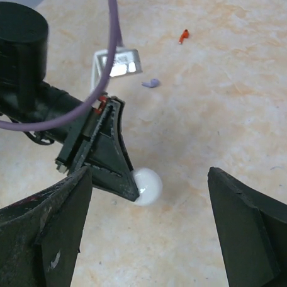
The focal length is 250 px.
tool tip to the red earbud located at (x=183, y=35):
42.9 centimeters
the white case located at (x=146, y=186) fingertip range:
15.5 centimeters
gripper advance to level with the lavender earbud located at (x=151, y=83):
30.3 centimeters
